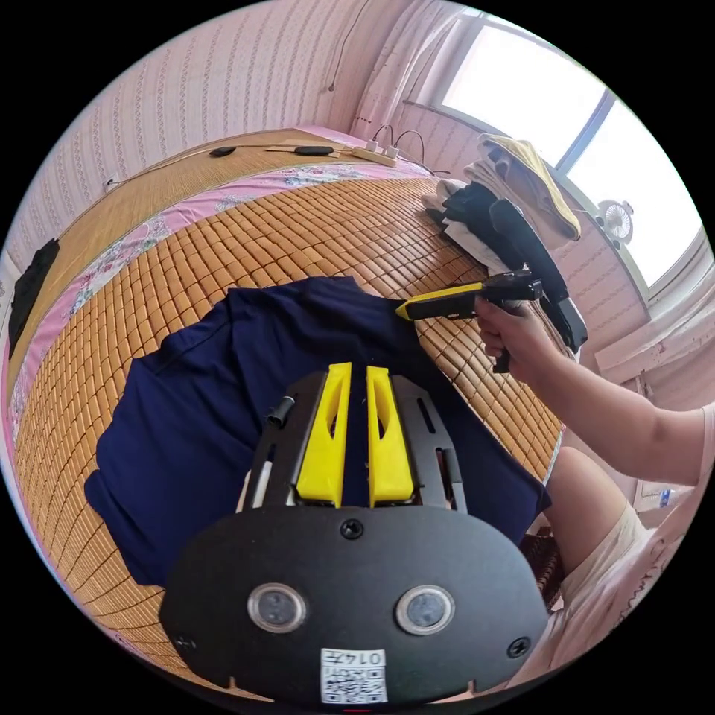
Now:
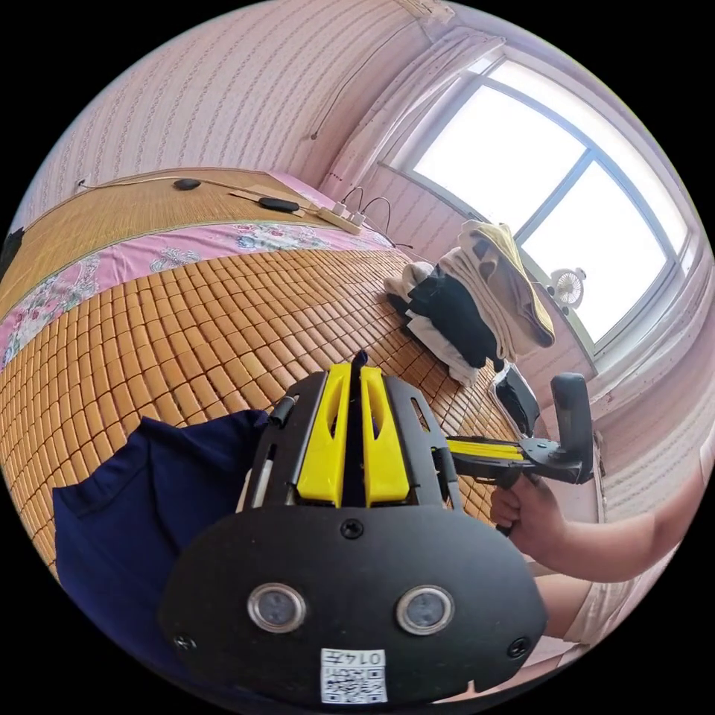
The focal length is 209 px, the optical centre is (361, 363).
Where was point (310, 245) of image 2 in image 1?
[349, 177]
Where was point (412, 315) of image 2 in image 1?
[448, 222]
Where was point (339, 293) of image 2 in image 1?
[381, 209]
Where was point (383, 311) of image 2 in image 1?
[423, 222]
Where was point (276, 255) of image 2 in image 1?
[321, 187]
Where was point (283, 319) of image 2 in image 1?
[334, 227]
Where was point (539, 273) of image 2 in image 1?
[587, 203]
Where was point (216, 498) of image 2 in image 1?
[283, 334]
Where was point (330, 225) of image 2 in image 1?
[366, 161]
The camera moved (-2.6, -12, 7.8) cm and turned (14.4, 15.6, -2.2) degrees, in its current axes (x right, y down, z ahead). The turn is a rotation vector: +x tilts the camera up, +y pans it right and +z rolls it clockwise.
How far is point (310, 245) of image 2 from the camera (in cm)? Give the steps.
Same point in image 1: (349, 177)
Lens distortion: too large to triangulate
Depth ≈ 61.2 cm
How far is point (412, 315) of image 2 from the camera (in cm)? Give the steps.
Same point in image 1: (448, 222)
Lens distortion: too large to triangulate
Depth ≈ 51.2 cm
